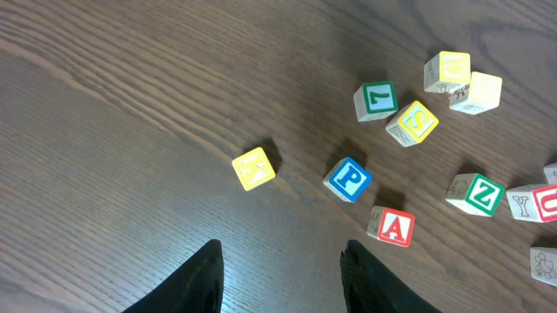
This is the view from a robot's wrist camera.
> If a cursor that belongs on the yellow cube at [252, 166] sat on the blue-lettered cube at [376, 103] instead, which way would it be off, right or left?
Right.
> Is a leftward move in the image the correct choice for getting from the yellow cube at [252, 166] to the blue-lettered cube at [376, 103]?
No.
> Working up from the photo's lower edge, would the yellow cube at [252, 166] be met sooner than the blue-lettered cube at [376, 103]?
Yes.
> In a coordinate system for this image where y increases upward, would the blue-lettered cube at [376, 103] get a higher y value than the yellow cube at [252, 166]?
Yes.
